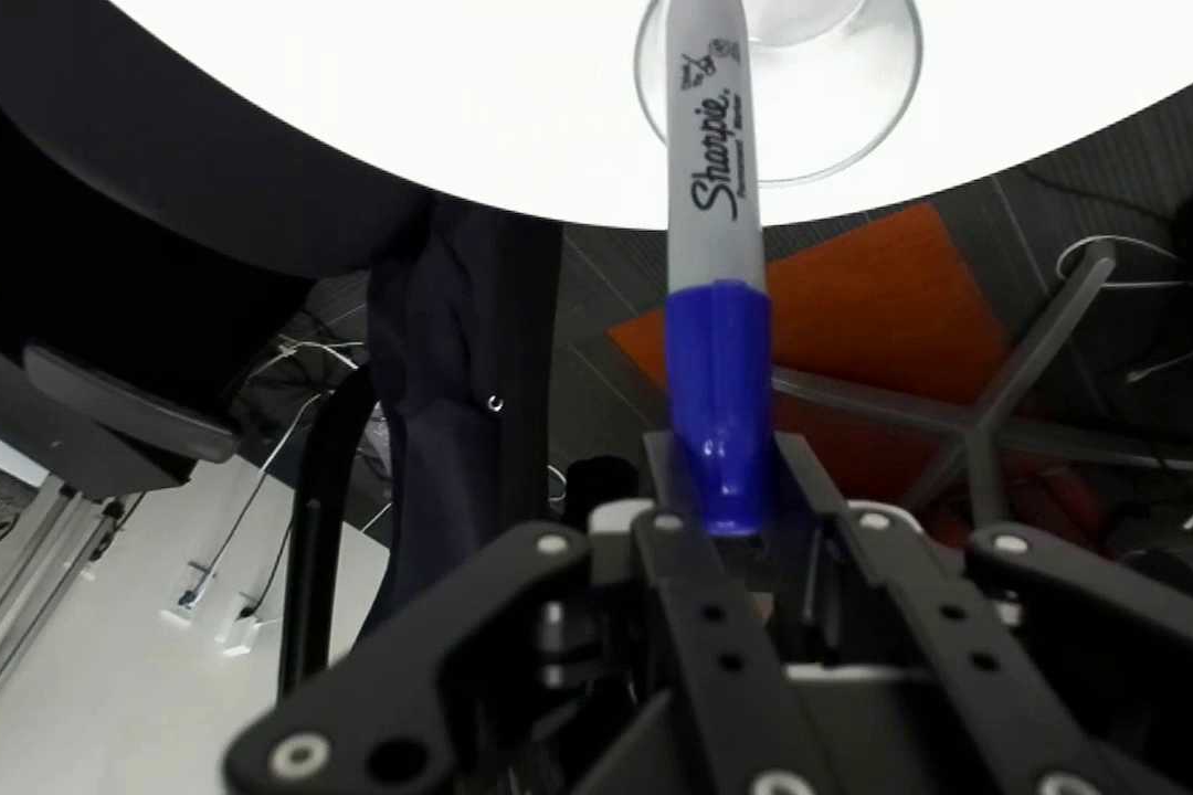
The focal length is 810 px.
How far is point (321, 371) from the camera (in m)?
1.67
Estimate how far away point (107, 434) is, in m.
1.08
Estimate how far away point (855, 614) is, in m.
0.12
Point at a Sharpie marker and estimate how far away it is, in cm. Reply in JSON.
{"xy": [717, 301], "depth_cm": 16.7}
